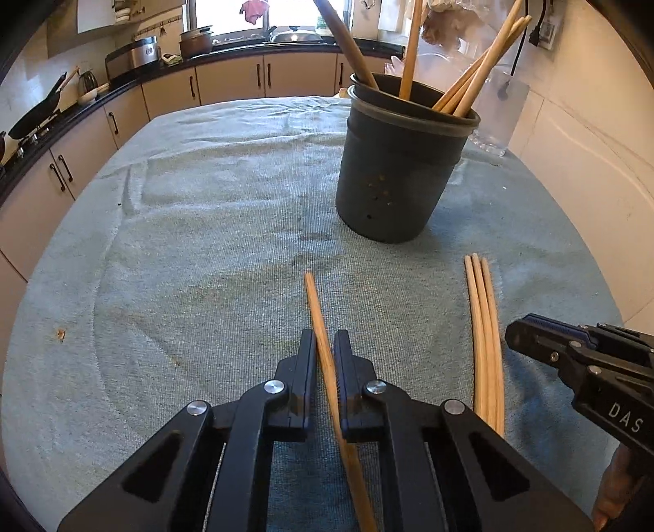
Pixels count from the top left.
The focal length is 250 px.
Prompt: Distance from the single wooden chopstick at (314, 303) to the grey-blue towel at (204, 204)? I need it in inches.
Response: approximately 5.0 in

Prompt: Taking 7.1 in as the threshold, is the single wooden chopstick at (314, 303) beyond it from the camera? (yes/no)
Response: no

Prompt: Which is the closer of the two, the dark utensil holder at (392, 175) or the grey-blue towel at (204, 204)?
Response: the dark utensil holder

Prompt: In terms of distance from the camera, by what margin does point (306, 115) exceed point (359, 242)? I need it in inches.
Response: approximately 5.5 in

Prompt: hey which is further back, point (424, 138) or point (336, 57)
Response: point (336, 57)

